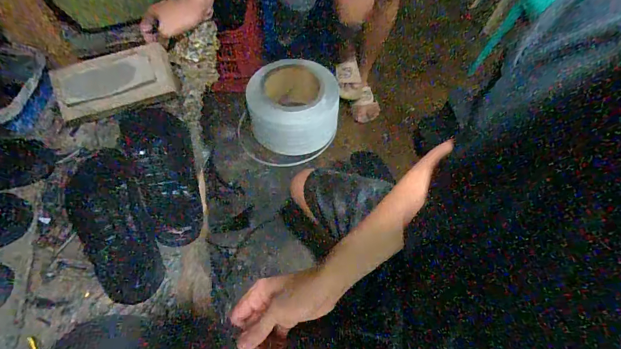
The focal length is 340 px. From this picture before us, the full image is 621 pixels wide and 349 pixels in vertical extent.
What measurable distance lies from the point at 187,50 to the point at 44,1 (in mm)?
302

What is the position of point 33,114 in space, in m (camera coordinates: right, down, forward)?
(-0.448, -0.097, 0.549)

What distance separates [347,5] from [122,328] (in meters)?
0.828

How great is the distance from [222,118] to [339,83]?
2.345 ft

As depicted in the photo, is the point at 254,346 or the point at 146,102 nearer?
the point at 254,346

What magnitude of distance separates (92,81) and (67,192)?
18.6 cm

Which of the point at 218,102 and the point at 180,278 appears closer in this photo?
the point at 180,278

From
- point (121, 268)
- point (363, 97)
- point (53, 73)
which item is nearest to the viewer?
point (121, 268)

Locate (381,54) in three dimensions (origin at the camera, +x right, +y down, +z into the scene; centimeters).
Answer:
(23.9, -40.3, 114.2)

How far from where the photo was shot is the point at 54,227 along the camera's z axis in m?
0.499

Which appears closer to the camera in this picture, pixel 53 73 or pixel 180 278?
pixel 180 278

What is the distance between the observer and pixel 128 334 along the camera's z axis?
428 millimetres

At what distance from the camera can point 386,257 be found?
0.443 m

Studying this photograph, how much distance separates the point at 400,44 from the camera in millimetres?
1090

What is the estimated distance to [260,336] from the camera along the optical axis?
0.410 meters

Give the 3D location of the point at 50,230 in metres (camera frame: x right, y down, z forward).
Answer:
(-0.379, 0.081, 0.496)

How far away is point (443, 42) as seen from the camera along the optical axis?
1.053 metres

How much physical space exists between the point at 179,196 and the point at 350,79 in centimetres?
93.2

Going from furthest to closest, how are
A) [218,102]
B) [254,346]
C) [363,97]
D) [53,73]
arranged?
[363,97], [218,102], [53,73], [254,346]

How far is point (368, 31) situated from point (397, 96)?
0.847ft

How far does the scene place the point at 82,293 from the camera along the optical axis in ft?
1.484

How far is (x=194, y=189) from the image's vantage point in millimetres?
529

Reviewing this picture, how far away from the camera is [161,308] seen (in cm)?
44.7
